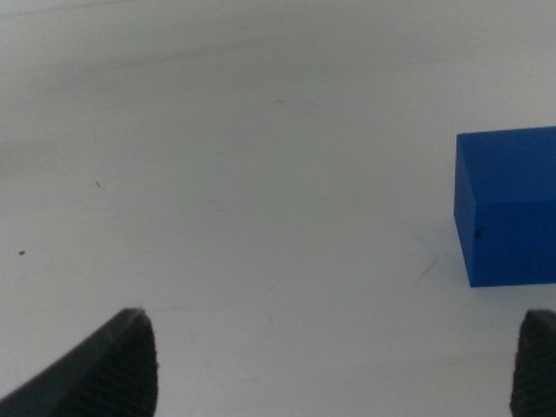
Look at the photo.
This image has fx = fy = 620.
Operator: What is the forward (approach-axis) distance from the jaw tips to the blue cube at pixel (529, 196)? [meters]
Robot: 0.138 meters
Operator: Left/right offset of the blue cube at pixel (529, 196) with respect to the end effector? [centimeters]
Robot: Right: 8.5 centimeters
